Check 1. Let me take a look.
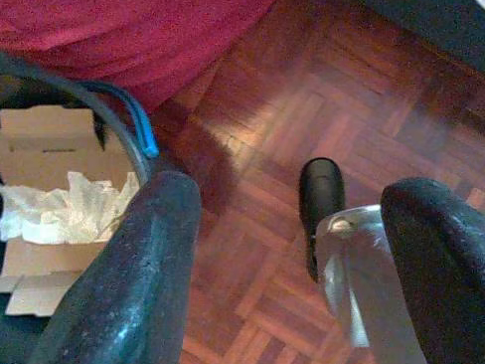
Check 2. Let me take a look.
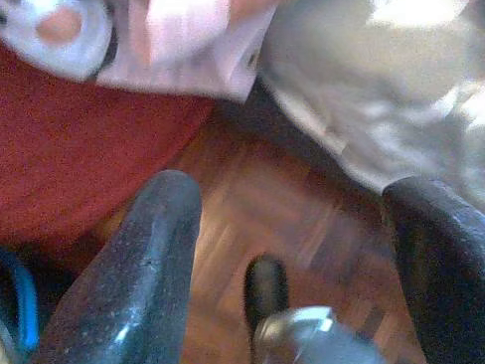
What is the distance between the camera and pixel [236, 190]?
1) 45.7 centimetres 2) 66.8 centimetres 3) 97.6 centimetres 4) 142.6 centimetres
2
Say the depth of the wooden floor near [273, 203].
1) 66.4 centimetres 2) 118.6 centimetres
1
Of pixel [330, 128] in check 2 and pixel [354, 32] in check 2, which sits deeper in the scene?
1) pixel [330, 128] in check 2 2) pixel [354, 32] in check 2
1
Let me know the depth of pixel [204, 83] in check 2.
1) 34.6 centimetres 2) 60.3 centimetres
1
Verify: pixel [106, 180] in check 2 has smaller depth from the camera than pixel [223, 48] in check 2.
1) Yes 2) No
2
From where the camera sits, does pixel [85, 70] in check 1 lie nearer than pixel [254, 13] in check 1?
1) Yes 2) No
1
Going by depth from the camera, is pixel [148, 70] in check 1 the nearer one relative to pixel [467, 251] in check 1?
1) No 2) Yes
1
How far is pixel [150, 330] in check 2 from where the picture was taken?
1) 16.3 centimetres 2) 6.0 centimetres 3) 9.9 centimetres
2
